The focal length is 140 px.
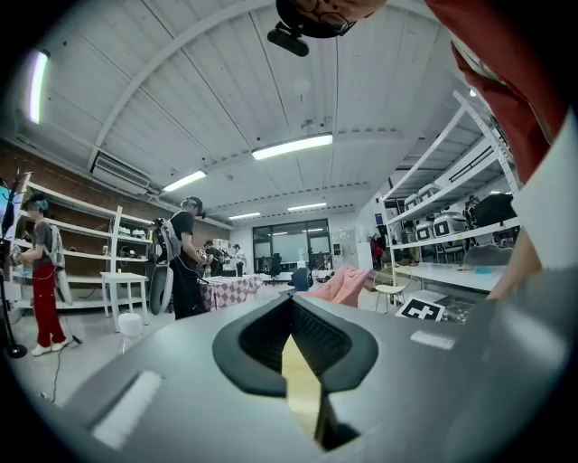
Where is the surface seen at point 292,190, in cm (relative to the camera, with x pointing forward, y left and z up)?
(382.3, -17.8, 110.3)

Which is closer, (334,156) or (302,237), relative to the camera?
(334,156)

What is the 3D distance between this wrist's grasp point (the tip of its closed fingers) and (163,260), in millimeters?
1408

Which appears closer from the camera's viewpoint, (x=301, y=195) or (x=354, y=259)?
(x=301, y=195)

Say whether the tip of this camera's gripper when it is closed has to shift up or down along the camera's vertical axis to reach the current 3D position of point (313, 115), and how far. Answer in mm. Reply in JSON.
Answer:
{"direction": "up", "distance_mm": 1637}

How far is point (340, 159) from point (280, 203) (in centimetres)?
245.4

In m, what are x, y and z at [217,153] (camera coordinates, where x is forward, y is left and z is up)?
(2.103, 1.230, 1.351)

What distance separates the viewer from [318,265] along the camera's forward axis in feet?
15.475

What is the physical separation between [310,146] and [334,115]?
598mm

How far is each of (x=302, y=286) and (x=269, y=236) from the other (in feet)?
10.094

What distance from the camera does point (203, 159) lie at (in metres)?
2.185

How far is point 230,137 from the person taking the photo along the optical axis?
1.826 meters

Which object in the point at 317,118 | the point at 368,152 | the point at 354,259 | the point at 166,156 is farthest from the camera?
the point at 354,259

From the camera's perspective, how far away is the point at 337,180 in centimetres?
336.0

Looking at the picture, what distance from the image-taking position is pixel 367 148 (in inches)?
85.45

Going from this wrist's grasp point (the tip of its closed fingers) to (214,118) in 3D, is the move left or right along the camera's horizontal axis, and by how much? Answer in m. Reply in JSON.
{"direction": "left", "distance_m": 0.982}

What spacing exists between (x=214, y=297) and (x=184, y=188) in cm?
318.9

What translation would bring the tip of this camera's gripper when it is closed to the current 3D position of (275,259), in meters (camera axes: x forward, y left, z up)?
(4.767, 0.376, -1.094)

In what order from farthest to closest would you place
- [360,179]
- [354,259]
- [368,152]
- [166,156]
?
[354,259], [360,179], [368,152], [166,156]

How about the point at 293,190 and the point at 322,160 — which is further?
the point at 293,190

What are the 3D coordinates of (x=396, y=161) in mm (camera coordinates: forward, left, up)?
(2441, -2539, 1552)

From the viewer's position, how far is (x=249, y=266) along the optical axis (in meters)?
4.897

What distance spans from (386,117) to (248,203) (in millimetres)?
4070

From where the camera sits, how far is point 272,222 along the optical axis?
5.156m

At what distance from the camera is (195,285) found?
110.3cm

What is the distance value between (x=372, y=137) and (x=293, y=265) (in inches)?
169.97

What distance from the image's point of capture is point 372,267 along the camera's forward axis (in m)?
4.428
